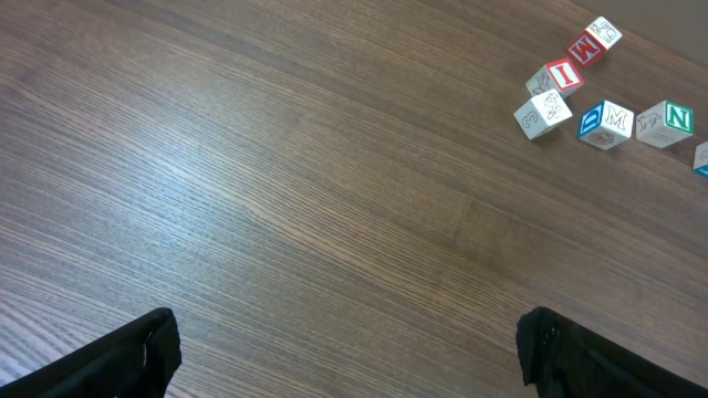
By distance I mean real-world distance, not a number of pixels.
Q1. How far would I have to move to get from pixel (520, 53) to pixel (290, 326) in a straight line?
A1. Approximately 34.2 centimetres.

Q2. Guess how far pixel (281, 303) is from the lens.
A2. Looks like 25.9 centimetres.

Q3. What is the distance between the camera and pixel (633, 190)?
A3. 33.9 centimetres or so.

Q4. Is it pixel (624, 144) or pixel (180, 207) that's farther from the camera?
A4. Pixel (624, 144) is deeper.

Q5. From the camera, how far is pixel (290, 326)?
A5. Depth: 25.6 centimetres.

